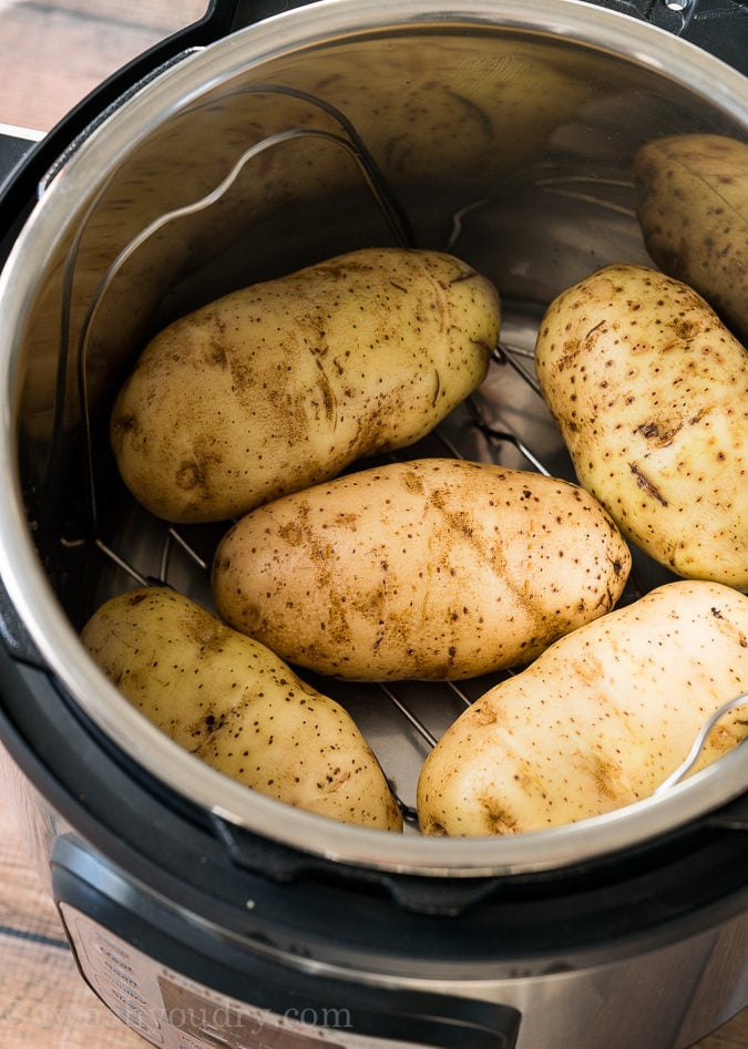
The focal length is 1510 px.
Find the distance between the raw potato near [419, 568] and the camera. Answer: The raw potato near [419, 568] sits about 401 mm away.
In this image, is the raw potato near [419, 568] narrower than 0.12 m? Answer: yes
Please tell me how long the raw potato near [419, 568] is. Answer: It measures roughly 112 mm.
